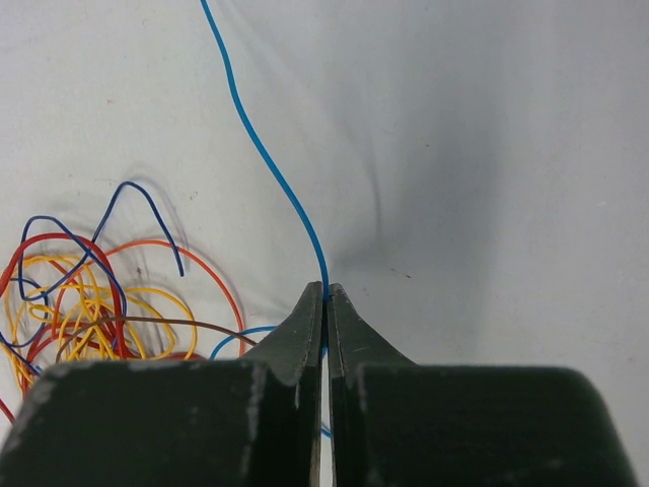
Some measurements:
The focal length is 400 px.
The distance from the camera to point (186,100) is 174 mm.
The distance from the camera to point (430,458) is 29 mm.
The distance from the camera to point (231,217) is 177 mm.
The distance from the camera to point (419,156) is 137 mm.
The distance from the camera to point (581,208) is 120 mm.
